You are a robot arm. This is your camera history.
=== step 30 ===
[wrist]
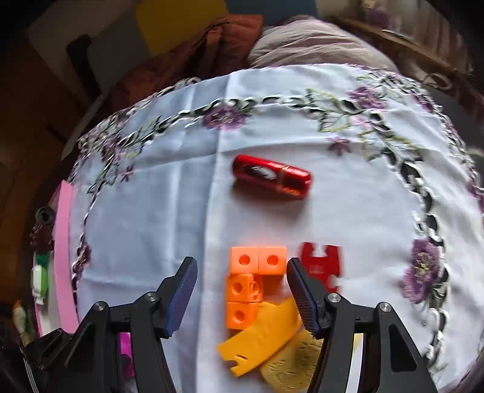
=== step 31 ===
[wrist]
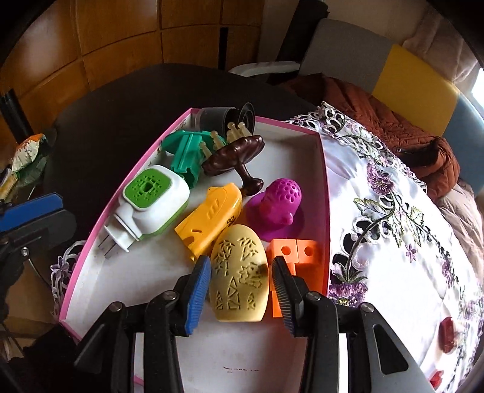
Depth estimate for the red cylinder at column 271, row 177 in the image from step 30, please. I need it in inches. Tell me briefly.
It's about 5.9 inches away.
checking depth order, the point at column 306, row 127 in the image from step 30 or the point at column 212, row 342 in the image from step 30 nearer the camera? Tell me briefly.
The nearer one is the point at column 212, row 342 in the image from step 30.
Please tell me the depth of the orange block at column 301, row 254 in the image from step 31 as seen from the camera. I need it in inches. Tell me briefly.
Looks like 5.3 inches.
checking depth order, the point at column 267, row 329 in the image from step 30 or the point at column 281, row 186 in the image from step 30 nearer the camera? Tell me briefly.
Looks like the point at column 267, row 329 in the image from step 30.
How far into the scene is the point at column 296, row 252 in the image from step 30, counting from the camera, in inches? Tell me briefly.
About 5.5 inches from the camera.
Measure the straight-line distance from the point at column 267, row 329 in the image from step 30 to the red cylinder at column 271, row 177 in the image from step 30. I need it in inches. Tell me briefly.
Best guess: 4.5 inches.
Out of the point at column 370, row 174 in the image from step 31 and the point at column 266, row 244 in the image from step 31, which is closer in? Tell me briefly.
The closer one is the point at column 266, row 244 in the image from step 31.
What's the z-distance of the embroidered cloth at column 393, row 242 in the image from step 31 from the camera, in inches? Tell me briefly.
Its depth is about 6.9 inches.
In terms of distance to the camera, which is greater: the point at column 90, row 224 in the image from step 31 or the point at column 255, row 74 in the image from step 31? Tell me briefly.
That would be the point at column 255, row 74 in the image from step 31.
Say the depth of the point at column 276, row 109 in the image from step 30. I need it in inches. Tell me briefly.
Depth: 8.1 inches.
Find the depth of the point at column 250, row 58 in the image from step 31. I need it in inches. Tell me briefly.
About 39.8 inches from the camera.
